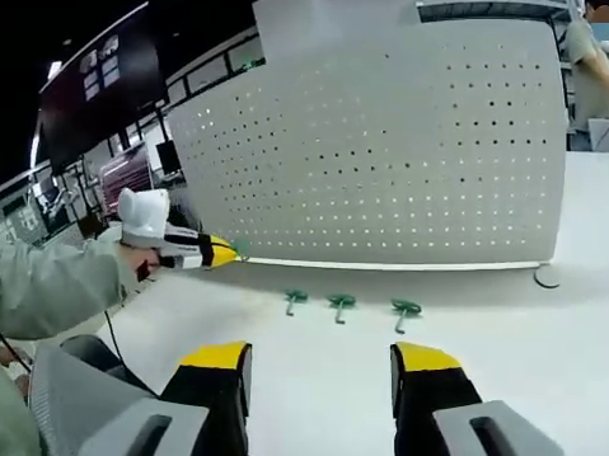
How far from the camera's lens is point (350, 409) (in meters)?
0.233

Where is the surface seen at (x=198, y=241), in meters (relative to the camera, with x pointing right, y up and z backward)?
(-0.161, -0.022, -0.389)

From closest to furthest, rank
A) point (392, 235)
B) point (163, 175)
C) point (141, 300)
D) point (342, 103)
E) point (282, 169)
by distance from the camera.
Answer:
point (342, 103), point (392, 235), point (282, 169), point (141, 300), point (163, 175)

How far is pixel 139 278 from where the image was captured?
33.3cm

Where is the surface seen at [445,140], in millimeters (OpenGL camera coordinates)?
(184, 114, -305)

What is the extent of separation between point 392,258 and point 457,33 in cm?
35.6

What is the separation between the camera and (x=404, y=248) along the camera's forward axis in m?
0.409

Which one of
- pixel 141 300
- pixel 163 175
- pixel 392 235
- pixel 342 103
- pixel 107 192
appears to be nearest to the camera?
pixel 342 103

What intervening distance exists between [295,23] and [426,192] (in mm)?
2885

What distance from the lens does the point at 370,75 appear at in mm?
307

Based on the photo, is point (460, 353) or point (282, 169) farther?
point (282, 169)

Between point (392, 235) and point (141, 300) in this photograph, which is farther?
point (141, 300)

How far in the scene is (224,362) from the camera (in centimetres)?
8.4

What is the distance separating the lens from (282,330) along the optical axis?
37.1 cm

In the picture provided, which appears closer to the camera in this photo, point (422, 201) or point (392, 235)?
point (422, 201)

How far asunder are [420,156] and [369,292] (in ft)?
0.709

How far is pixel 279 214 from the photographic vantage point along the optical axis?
19.24 inches

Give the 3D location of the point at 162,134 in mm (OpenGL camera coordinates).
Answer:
(-2953, 1900, -4749)

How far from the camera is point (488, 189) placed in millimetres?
306

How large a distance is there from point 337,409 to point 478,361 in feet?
0.543

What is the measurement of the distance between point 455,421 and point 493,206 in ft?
1.175

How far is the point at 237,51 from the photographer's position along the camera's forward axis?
3379mm
